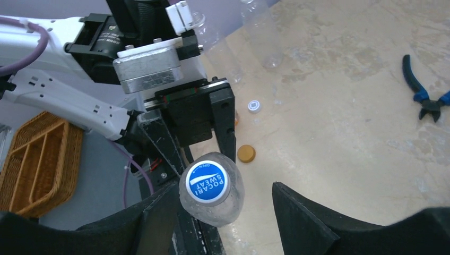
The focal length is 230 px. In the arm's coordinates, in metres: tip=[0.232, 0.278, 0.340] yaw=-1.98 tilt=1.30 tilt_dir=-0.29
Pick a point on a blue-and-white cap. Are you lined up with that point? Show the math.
Blue-and-white cap: at (208, 181)
Going straight down, the gripper lands at: (229, 190)
Error right in the picture ~ -0.014 m
Error up in the picture ~ 0.006 m
Picture right, in the arm's axes = (cos(yaw), sin(yaw)) = (cos(-1.98), sin(-1.98)) = (-0.398, -0.917)
Picture up, in the arm's axes = (-sin(yaw), cos(yaw)) = (0.917, -0.398)
Move = error right * picture right + error up * picture up = -0.014 * (-0.398, -0.917) + 0.006 * (0.917, -0.398) = (0.011, 0.010) m
New position = tip + move = (0.232, 0.278) + (0.011, 0.010) = (0.243, 0.288) m
Distance to move = sqrt(0.011**2 + 0.010**2) = 0.015 m
Lined up (within 0.02 m)? 0.015 < 0.02, so yes
